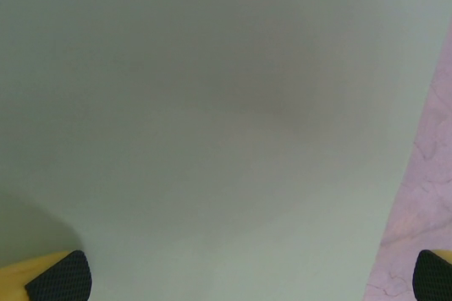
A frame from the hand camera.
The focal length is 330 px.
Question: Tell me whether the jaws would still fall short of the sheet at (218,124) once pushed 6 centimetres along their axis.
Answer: no

